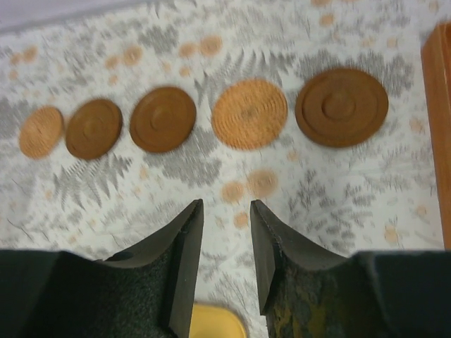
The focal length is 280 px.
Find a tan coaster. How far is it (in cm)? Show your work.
Pixel: (41, 132)
Opposite edges: (25, 155), (56, 108)
Size in pixels = sqrt((56 - 25)^2 + (155 - 108)^2) = 56 px
Physical size: about 10.1 cm
Distance = focal length * physical size / size in pixels = 280 * 10.1 / 56 = 50.5 cm
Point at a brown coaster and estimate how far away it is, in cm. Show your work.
Pixel: (249, 114)
Opposite edges: (233, 147), (266, 81)
Size in pixels = sqrt((266 - 233)^2 + (147 - 81)^2) = 74 px
Physical size: about 10.5 cm
Distance = focal length * physical size / size in pixels = 280 * 10.5 / 74 = 39.7 cm
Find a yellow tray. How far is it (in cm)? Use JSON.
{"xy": [212, 322], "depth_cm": 32.9}
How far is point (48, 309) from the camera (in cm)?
3.2
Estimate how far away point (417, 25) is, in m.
0.348
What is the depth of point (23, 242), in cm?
44.7
